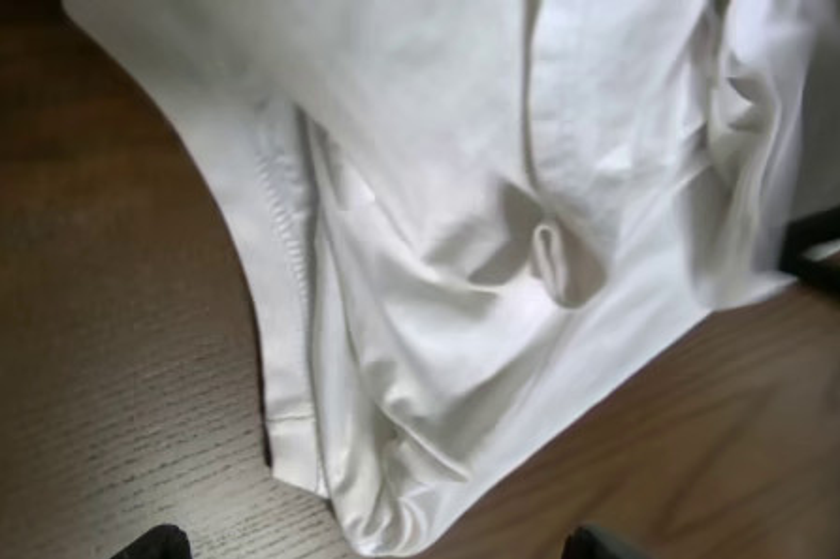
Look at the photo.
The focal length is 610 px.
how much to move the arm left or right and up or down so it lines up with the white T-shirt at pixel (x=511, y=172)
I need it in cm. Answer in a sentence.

It needs 4.7 centimetres to the right and 3.0 centimetres up.

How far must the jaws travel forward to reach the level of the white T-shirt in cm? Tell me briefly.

14.8 centimetres in the pointing direction.

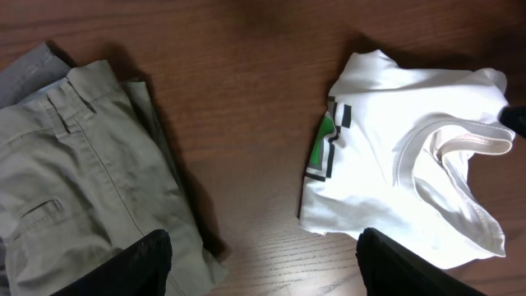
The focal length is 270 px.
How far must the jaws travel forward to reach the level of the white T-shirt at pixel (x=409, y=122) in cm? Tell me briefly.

18.4 centimetres in the pointing direction.

